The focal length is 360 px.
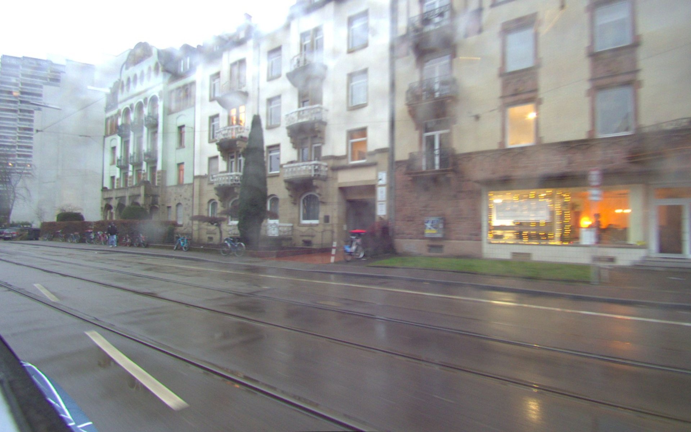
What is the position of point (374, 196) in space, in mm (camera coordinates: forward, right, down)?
(21600, 2094, -1076)

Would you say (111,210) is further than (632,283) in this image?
Yes

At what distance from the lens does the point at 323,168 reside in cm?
2251

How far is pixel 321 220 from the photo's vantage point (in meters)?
22.7

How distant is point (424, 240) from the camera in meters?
18.9

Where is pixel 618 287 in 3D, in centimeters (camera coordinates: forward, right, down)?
(956, 743, 187)

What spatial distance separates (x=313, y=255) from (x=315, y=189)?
4809 mm

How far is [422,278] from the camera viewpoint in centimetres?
1138

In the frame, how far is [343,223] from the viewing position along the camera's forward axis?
2246cm

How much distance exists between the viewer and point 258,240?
19.5 meters

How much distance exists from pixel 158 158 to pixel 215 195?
939 cm

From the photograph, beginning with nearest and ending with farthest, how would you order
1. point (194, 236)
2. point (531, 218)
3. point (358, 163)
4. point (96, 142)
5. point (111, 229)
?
point (531, 218), point (358, 163), point (111, 229), point (194, 236), point (96, 142)

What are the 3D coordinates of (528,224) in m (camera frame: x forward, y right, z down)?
(15.99, 8.37, 0.43)

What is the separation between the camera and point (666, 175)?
1334cm

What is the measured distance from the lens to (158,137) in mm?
35207

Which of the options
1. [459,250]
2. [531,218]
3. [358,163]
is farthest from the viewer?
[358,163]

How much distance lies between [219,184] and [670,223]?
1071 inches

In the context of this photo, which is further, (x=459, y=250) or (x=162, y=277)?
(x=459, y=250)

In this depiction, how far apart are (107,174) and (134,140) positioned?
821 centimetres

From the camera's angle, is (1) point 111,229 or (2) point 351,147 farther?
(1) point 111,229

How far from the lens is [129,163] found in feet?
128

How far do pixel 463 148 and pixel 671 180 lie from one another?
7935 mm

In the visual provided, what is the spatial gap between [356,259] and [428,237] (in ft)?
14.7
